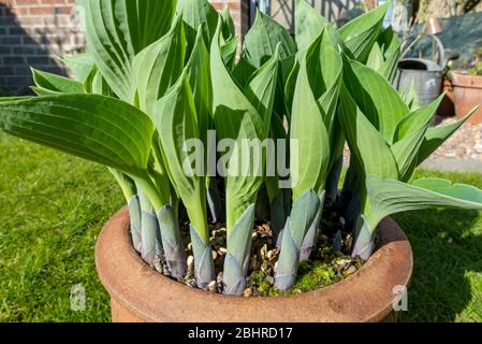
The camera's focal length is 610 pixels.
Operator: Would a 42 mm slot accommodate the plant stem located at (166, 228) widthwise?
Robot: Yes
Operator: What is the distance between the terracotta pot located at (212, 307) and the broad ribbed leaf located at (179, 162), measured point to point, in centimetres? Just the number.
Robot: 16.5
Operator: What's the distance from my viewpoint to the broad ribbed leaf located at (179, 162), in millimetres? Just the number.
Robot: 656
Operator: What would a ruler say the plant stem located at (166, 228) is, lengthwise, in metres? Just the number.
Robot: 0.128
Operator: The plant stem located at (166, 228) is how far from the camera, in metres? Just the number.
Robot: 0.738
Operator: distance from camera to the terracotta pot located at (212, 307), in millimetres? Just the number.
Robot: 675
